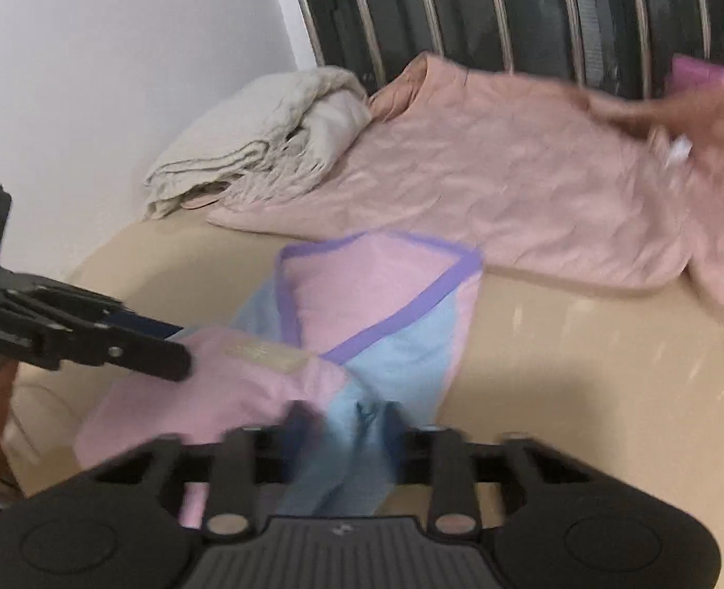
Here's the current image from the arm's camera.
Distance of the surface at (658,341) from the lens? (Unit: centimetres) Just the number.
17.1
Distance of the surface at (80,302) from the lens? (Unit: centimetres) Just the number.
19.3
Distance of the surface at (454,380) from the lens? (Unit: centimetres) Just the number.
18.8
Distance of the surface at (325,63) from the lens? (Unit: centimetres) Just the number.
75.7
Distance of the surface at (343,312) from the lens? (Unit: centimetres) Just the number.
25.0
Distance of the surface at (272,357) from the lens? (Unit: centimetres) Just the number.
18.2
